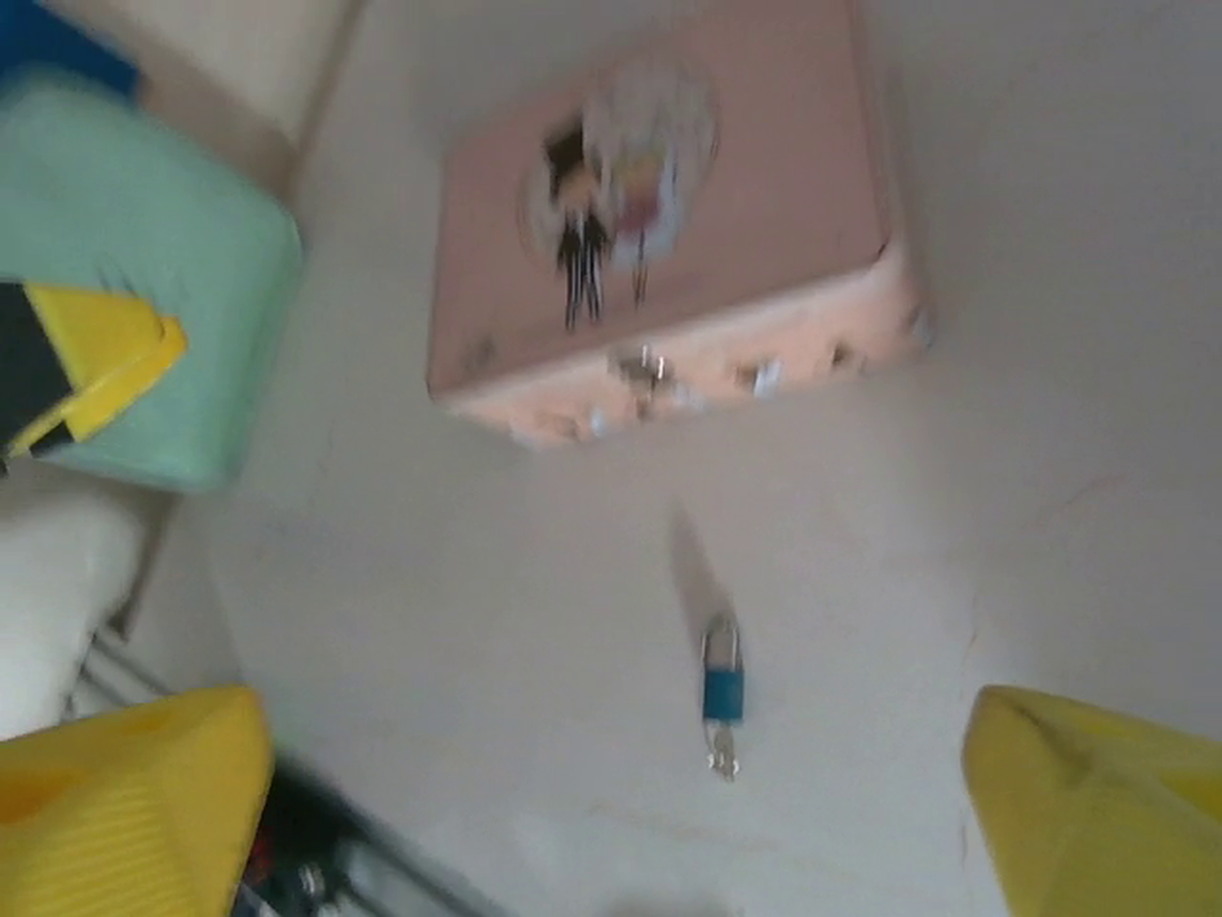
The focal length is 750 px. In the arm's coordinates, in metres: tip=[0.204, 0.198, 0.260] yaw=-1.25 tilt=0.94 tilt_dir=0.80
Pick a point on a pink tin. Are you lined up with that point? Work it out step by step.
Pink tin: pixel (673, 239)
Where the gripper would land, going straight down: (949, 723)
Offset right in the image: about -0.078 m
Offset up in the image: about 0.204 m
Image right, in the arm's axes = (cos(yaw), sin(yaw)) = (cos(-1.25), sin(-1.25)) = (0.315, -0.949)
Image up, in the arm's axes = (-sin(yaw), cos(yaw)) = (0.949, 0.315)
Move = offset right * image right + offset up * image up = -0.078 * (0.315, -0.949) + 0.204 * (0.949, 0.315) = (0.169, 0.138) m
Target = tip + move = (0.204, 0.198) + (0.169, 0.138) = (0.373, 0.336) m
Distance to move = sqrt(0.169^2 + 0.138^2) = 0.218 m
Lined up (within 0.02 m)? 0.218 >= 0.02, so no
